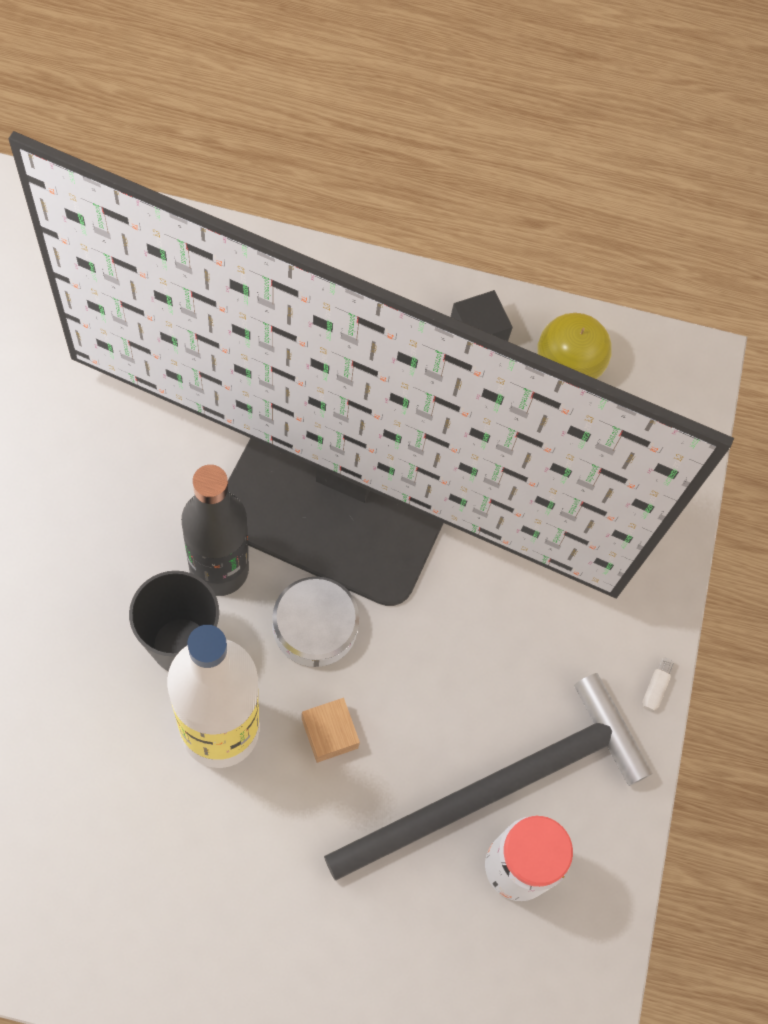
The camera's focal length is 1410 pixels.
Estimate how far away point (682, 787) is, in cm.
210.9
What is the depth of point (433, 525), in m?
1.442
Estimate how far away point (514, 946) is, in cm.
130.7
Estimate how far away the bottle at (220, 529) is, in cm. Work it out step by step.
Actual span ≈ 5.8 cm
Edge pixels: (183, 532), (246, 528)
Span in the image = √((246 − 183)² + (532 − 528)²) = 63 px
Distance = focal length × actual span ÷ span in the image = 1410 × 5.8 ÷ 63 = 129.8 cm
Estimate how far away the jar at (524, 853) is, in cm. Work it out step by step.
Actual span ≈ 6.4 cm
Edge pixels: (503, 832), (555, 884)
Span in the image = √((555 − 503)² + (884 − 832)²) = 74 px
Distance = focal length × actual span ÷ span in the image = 1410 × 6.4 ÷ 74 = 121.9 cm
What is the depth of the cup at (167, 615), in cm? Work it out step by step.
Actual span ≈ 8.5 cm
Edge pixels: (139, 641), (204, 582)
Span in the image = √((204 − 139)² + (641 − 582)²) = 88 px
Distance = focal length × actual span ÷ span in the image = 1410 × 8.5 ÷ 88 = 136.2 cm
